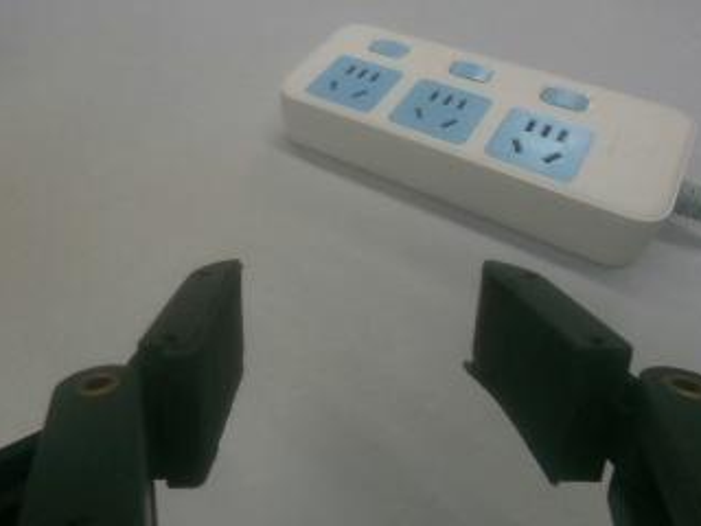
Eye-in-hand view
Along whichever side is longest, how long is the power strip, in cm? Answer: Maybe 16.3 cm.
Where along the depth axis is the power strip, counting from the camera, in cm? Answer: Roughly 18.3 cm from the viewpoint.
